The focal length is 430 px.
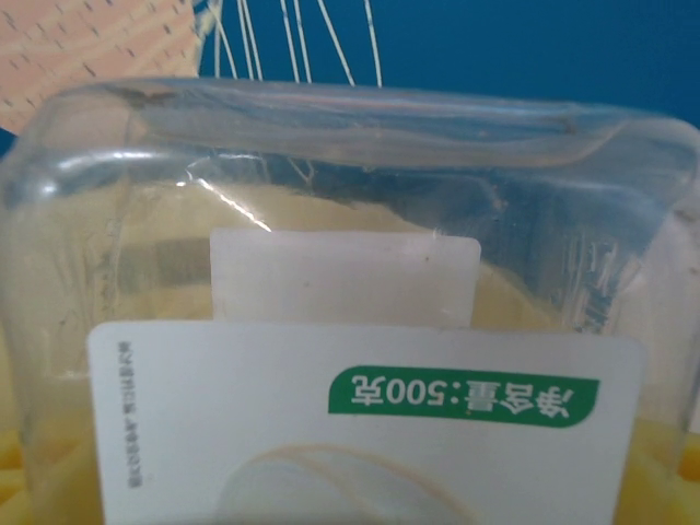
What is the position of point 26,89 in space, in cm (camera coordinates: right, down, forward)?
(-16.9, -9.1, 22.4)

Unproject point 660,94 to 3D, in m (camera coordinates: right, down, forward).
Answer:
(0.119, -0.064, 0.163)

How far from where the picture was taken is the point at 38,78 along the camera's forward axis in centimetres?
21.8

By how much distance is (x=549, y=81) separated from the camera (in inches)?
6.62

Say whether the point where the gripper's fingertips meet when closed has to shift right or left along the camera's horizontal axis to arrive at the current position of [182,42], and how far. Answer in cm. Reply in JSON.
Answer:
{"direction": "left", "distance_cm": 7.5}

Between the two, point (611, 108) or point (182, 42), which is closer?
point (611, 108)

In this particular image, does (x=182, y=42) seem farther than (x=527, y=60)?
Yes

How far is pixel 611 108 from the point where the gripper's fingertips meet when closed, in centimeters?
15.9

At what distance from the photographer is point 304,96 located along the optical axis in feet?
0.63

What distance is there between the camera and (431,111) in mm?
184

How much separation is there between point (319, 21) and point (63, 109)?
0.455 ft

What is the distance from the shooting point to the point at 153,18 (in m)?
0.19

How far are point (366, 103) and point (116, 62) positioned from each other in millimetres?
123

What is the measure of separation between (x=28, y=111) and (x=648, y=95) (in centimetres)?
29.8

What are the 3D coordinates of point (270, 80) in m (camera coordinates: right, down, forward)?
(-0.035, -0.082, 0.192)

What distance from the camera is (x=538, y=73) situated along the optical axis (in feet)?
0.55

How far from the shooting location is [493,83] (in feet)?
0.57

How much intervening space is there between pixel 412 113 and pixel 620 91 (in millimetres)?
80

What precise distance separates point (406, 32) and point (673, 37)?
0.09m

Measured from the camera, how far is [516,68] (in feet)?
0.55

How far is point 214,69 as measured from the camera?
19.5 centimetres

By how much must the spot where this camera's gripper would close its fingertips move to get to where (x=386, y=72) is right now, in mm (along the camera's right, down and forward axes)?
(15, -113, 86)

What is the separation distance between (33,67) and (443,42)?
201mm
